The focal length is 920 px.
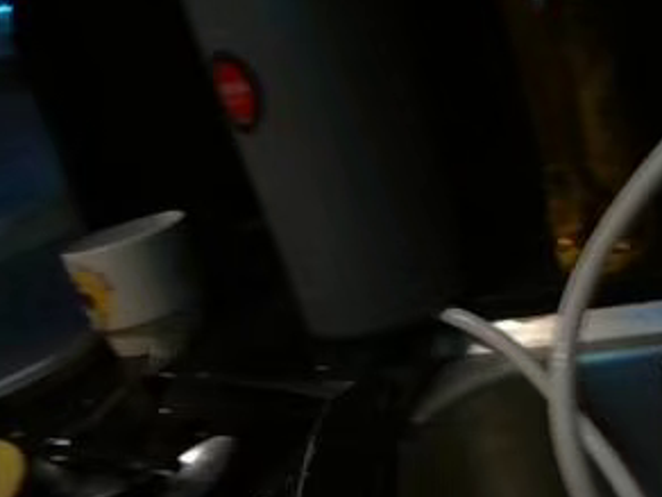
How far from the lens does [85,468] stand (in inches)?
16.89

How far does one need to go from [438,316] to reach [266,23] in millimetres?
187

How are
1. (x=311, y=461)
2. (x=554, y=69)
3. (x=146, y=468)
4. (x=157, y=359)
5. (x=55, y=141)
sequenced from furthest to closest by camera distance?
(x=55, y=141) > (x=157, y=359) > (x=554, y=69) > (x=146, y=468) > (x=311, y=461)

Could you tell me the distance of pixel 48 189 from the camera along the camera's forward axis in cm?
67.4

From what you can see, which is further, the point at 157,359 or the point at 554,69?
the point at 157,359

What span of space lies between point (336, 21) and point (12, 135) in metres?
0.29

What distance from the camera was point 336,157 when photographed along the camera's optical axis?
497mm

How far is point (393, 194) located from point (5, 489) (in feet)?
0.78

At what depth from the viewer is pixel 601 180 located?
19.20 inches

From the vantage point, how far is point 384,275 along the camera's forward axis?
516 millimetres

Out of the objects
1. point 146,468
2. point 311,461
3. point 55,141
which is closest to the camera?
point 311,461

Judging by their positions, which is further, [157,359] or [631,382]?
[157,359]

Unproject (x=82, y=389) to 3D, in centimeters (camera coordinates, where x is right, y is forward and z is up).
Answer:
(-15.6, 61.2, -9.0)

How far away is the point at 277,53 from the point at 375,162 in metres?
0.08

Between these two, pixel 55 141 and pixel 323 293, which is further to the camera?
pixel 55 141

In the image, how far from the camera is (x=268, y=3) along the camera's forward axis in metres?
0.47

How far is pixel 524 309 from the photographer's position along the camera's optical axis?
511mm

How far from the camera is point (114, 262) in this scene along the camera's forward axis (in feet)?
2.00

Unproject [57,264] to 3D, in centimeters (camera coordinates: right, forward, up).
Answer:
(-18.2, 65.2, -1.1)

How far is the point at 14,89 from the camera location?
653 mm

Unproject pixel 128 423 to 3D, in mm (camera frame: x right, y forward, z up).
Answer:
(-100, 475, -87)

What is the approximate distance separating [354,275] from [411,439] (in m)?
0.10

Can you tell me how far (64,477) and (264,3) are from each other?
24.7 centimetres
